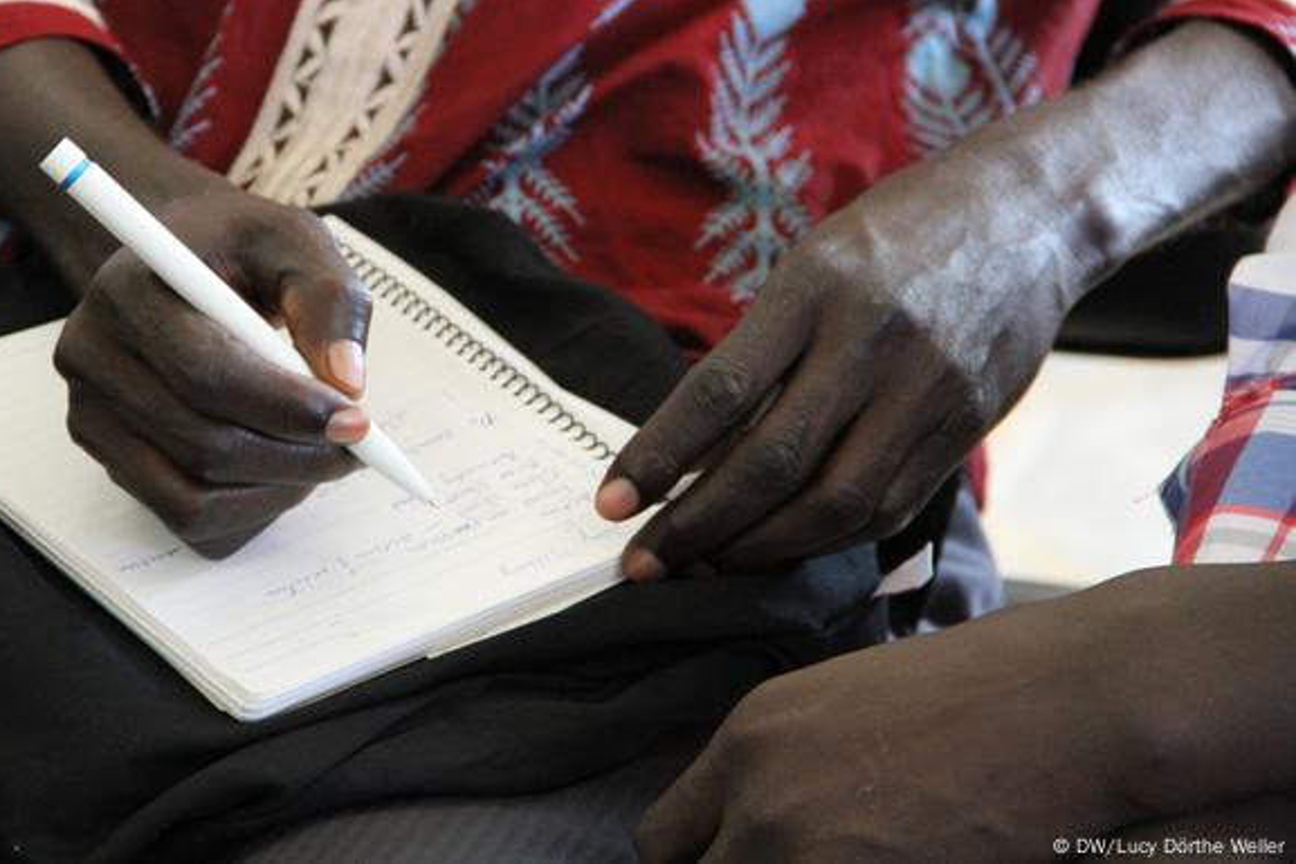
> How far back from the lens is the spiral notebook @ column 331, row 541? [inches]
It's 30.2 in away.
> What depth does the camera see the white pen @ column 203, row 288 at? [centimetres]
It's 73.0 cm away.
